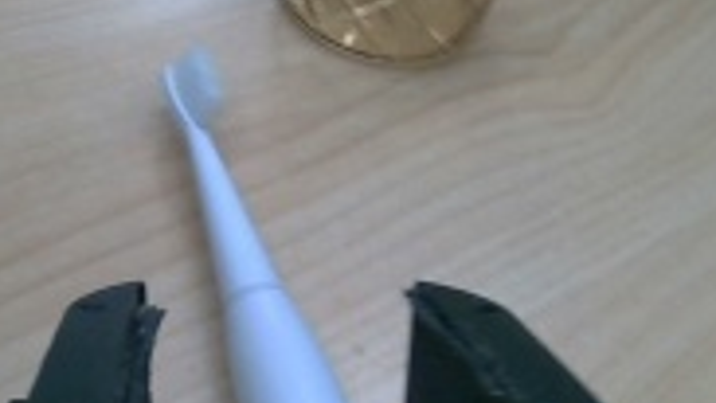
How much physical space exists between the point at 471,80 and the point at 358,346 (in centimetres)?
11.0

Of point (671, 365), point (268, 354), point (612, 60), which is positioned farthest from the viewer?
point (612, 60)

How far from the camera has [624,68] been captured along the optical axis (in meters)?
0.31

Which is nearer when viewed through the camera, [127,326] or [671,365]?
[127,326]

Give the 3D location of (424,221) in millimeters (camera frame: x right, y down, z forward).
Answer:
(18, 6, 249)

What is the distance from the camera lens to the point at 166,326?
208 millimetres

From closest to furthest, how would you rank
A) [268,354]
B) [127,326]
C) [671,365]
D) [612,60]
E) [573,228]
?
[127,326] < [268,354] < [671,365] < [573,228] < [612,60]

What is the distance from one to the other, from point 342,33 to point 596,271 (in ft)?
0.34

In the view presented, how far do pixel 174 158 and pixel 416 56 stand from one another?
8.8 cm

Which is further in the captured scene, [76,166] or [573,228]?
[573,228]

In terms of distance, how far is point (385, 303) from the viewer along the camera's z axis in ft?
0.75

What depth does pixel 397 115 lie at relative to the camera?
0.27 meters

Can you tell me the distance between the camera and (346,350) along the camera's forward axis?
0.22 metres

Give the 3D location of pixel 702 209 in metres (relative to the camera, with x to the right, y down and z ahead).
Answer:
(0.100, 0.004, 0.278)

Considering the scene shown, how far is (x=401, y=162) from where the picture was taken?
0.857 ft

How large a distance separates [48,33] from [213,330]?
116 millimetres

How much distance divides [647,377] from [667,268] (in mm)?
39

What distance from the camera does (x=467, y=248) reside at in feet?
0.81

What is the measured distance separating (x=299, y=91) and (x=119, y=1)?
0.220 feet

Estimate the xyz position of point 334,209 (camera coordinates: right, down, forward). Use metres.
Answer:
(-0.007, 0.002, 0.244)

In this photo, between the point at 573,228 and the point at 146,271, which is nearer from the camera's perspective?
the point at 146,271

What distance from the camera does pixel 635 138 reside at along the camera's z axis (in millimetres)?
291

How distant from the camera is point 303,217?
0.24 metres
